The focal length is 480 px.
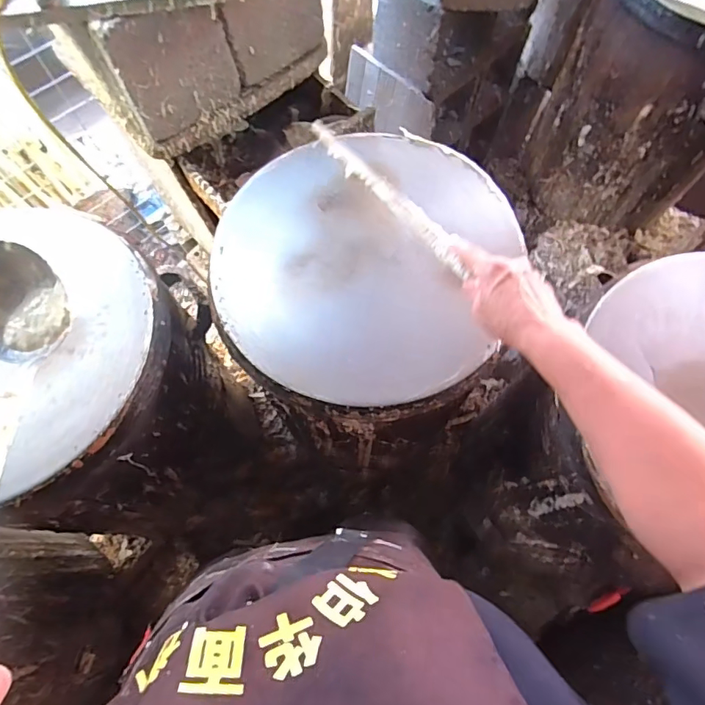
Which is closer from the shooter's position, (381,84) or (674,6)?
(674,6)

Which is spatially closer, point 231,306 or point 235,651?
point 235,651

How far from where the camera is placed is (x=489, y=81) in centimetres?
124.2

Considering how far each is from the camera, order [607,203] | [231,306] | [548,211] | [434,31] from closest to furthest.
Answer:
1. [231,306]
2. [434,31]
3. [607,203]
4. [548,211]

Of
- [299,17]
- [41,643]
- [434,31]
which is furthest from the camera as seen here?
[434,31]

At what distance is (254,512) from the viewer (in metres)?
1.140

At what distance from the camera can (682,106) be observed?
2.737 ft

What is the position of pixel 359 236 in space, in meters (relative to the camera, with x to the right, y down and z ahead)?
(0.008, -0.141, 0.576)

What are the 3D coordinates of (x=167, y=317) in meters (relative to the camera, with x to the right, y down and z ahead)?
(-0.228, -0.043, 0.584)

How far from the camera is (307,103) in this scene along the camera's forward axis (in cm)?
100.6

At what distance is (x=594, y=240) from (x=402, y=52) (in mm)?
608

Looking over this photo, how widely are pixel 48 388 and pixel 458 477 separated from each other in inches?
32.37

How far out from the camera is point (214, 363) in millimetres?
798

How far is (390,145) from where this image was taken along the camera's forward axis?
0.638 m

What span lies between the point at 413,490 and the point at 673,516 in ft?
2.765

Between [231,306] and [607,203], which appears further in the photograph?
[607,203]

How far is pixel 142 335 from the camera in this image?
0.553 m

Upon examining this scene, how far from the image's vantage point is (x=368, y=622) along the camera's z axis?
0.853 ft

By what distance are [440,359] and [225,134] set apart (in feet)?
2.290

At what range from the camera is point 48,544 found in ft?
2.820

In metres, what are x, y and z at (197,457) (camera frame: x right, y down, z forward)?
(-0.238, 0.162, 0.733)

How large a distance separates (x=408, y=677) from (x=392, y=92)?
1184mm

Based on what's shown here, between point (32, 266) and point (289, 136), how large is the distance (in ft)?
2.140
